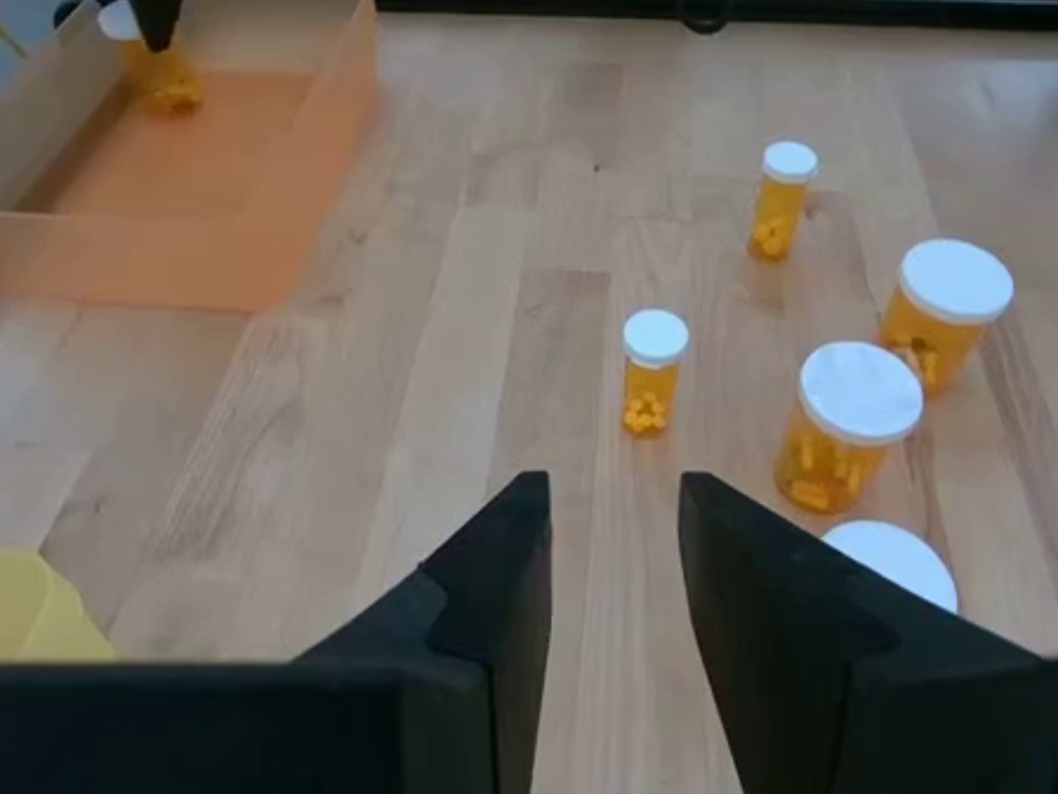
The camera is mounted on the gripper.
Question: If something struck the broad round white cap near (953, 274) on its left as seen in the photo, would the broad round white cap near (953, 274) move toward the edge or the middle of the frame?
A: the middle B: the edge
Answer: B

Question: Discarding the one that sits higher in the picture, which of the bottle near (858, 408) or the broad round white cap near (953, 274) is kept?
A: the bottle B: the broad round white cap
Answer: A

